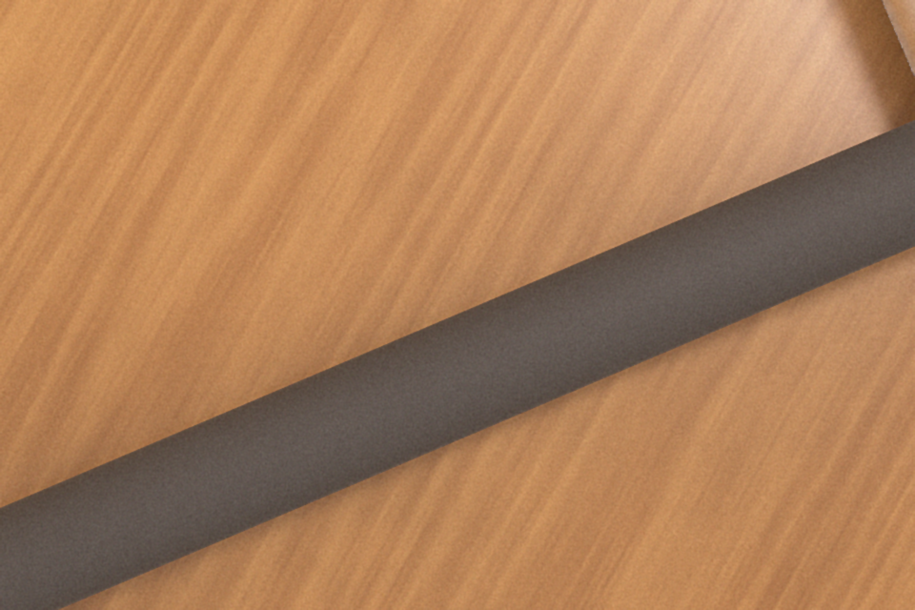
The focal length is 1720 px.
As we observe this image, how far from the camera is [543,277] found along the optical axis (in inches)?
14.52

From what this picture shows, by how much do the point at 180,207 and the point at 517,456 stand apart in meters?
0.09

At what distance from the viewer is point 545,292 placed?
36.2 cm

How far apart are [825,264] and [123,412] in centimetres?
15.6

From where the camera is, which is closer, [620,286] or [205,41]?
[620,286]

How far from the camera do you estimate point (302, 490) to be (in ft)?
1.18

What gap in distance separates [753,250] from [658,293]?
0.071ft

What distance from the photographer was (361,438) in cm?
35.7

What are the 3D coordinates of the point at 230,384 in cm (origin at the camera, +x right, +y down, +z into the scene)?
(-5.0, 1.8, 38.3)

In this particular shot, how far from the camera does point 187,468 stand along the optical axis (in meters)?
0.36

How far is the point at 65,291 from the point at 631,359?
0.13 m

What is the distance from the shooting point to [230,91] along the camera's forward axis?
38.3cm

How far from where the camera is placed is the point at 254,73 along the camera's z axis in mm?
383

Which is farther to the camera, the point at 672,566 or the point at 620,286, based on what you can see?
the point at 672,566

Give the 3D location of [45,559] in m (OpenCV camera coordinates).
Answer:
(-0.085, 0.053, 0.357)

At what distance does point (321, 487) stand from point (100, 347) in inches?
2.44

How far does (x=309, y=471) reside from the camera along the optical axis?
0.36 metres

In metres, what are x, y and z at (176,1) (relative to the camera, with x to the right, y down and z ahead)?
(-0.062, -0.068, 0.384)

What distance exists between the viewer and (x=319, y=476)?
0.36m

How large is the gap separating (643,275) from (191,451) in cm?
10.1
